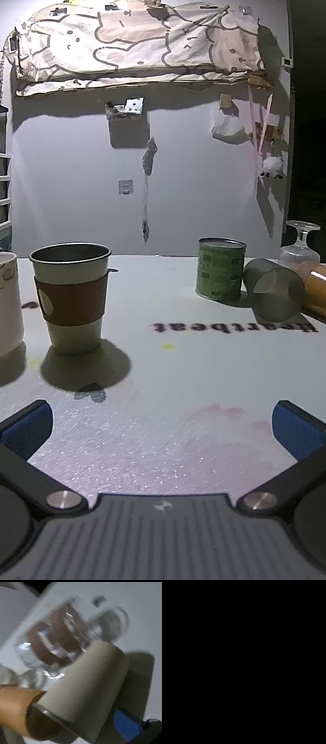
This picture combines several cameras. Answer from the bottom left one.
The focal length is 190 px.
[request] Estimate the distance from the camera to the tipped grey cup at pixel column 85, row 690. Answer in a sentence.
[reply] The camera sees the tipped grey cup at pixel column 85, row 690 at a depth of 16.5 centimetres.
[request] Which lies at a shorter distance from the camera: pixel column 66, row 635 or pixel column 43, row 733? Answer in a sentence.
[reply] Of pixel column 66, row 635 and pixel column 43, row 733, nearest the camera position is pixel column 43, row 733.
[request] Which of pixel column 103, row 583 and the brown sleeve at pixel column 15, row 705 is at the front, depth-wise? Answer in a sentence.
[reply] Of pixel column 103, row 583 and the brown sleeve at pixel column 15, row 705, the camera is closer to the brown sleeve at pixel column 15, row 705.
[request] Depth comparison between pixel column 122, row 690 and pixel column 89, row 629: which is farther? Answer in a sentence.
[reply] Comparing how far pixel column 122, row 690 and pixel column 89, row 629 are from the camera, the farther is pixel column 89, row 629.
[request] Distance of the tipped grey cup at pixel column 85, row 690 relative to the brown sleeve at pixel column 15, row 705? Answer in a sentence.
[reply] Measured in 3D, the distance from the brown sleeve at pixel column 15, row 705 to the tipped grey cup at pixel column 85, row 690 is 9.4 centimetres.
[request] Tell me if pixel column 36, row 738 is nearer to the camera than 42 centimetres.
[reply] yes
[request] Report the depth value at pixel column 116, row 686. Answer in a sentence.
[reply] Measured from the camera, pixel column 116, row 686 is 18.7 centimetres away.
